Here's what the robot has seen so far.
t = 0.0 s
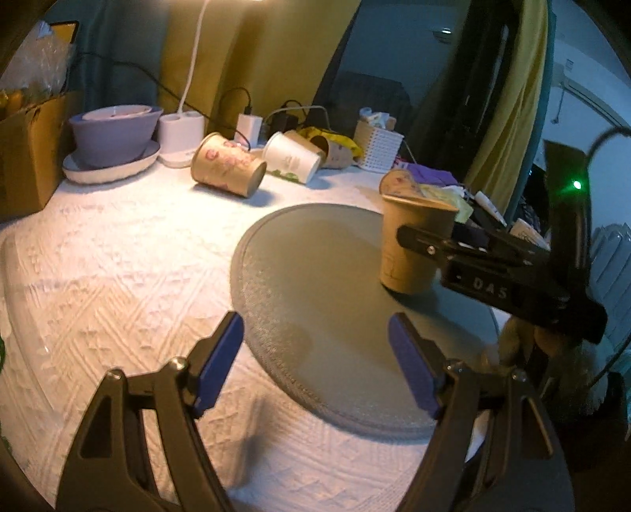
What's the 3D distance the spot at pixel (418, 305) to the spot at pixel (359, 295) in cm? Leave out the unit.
6.4
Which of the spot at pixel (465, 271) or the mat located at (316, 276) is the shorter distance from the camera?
spot at pixel (465, 271)
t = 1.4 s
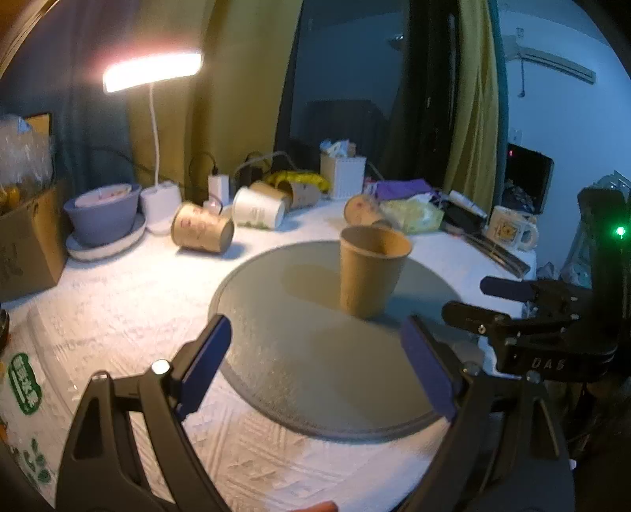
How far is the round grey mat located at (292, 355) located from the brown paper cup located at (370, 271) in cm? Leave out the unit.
10.2
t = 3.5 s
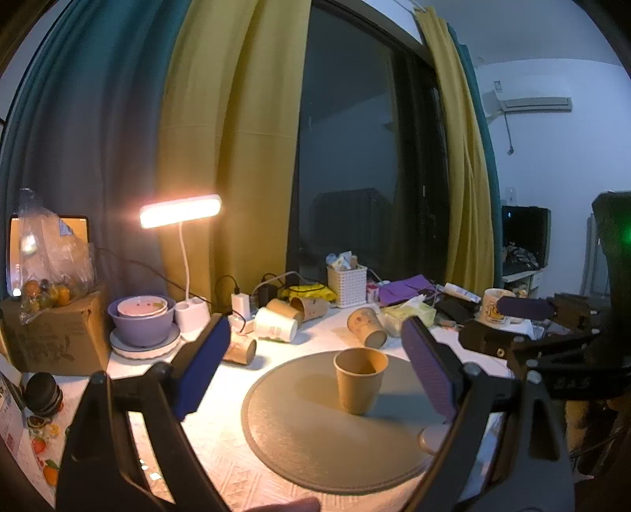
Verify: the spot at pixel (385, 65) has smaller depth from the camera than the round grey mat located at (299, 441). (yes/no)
No
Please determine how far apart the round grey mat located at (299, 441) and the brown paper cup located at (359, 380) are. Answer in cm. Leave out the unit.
11.2
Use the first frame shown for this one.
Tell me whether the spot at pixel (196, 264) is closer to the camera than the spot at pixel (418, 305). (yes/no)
Yes
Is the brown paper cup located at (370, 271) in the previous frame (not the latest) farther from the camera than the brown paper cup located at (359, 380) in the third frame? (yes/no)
No
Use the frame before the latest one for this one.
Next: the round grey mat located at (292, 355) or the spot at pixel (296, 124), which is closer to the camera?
round grey mat located at (292, 355)
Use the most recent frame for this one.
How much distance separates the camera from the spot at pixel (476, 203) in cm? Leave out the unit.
106.0
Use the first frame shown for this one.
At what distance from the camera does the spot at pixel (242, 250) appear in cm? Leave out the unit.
21.5
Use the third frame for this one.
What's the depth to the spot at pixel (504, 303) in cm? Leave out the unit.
17.2
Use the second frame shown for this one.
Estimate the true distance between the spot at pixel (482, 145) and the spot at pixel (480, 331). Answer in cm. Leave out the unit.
122.2
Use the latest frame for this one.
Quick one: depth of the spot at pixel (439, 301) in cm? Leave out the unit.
66.2
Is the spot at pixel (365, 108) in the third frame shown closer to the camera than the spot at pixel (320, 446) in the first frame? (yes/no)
No
